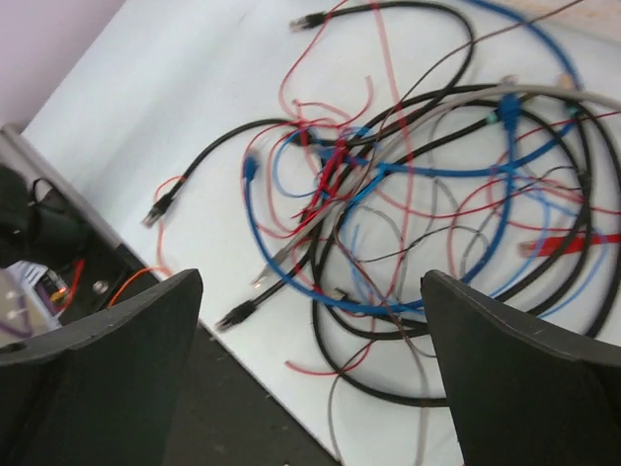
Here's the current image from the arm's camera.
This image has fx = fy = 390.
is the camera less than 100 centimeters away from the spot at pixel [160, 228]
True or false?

true

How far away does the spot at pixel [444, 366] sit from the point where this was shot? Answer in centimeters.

13

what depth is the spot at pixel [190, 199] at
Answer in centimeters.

43

